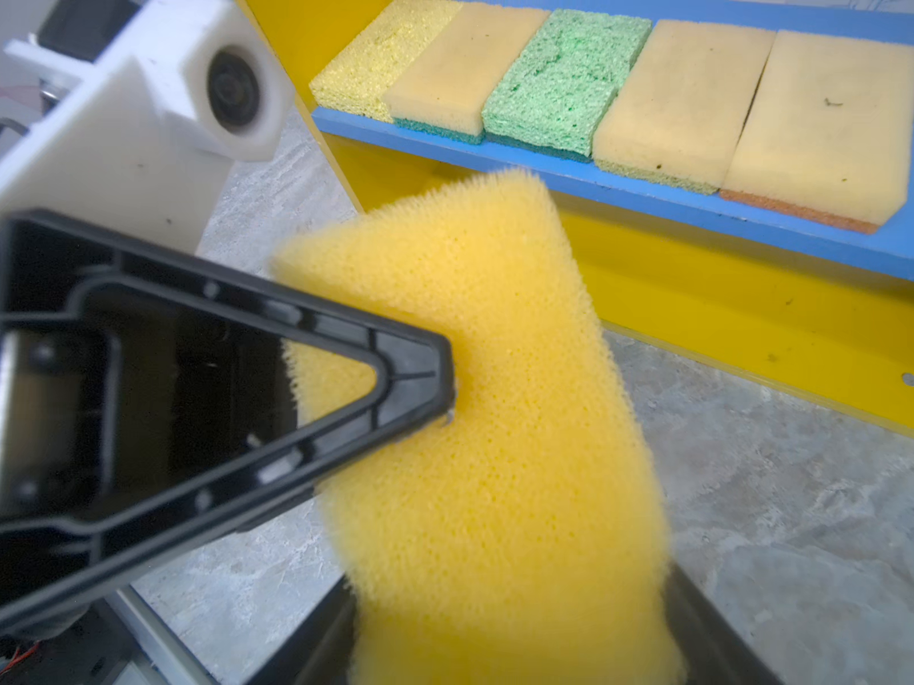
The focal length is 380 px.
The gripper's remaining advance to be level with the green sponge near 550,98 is 20 cm.
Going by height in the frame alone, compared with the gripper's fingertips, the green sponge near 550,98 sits higher.
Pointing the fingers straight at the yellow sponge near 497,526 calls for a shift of 0 cm left and 2 cm up.
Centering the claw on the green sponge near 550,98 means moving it 3 cm right and 11 cm up.
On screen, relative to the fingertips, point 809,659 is lower.
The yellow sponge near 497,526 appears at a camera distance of 8 cm.
